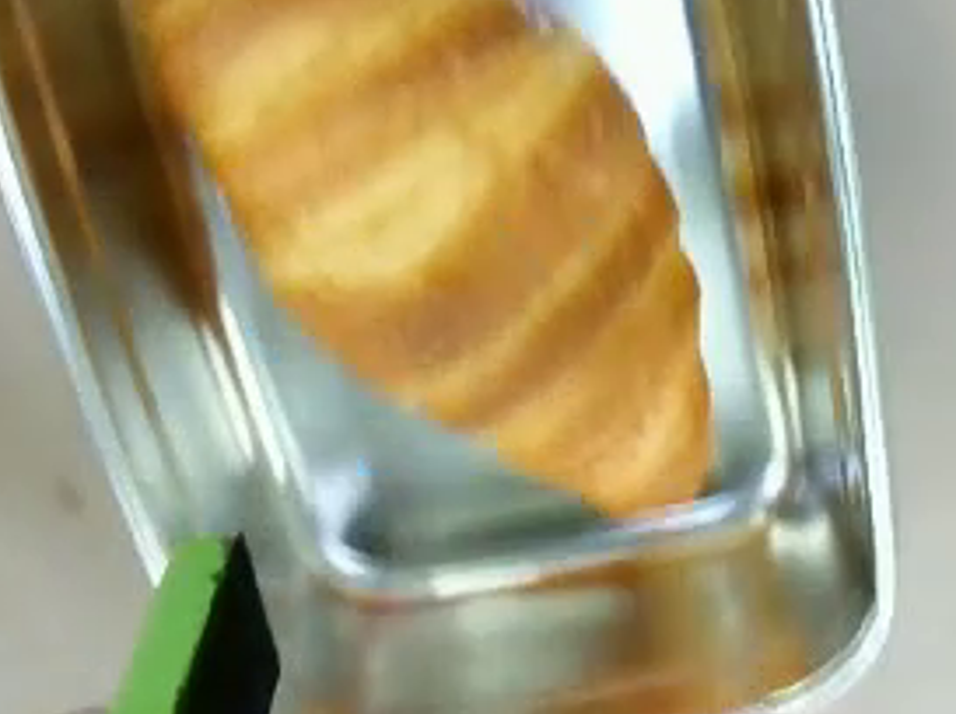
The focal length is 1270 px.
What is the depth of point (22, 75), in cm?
19.1
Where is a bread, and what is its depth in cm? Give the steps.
Pixel: (442, 187)
Edge pixels: (271, 283), (619, 87)
Span in the image = sqrt((619 - 271)^2 + (283 - 87)^2) = 399 px
True span: about 6.6 cm
Depth = focal length * true span / span in the image = 1270 * 6.6 / 399 = 21.0 cm
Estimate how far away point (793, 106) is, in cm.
20.4
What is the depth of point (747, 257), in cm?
24.6
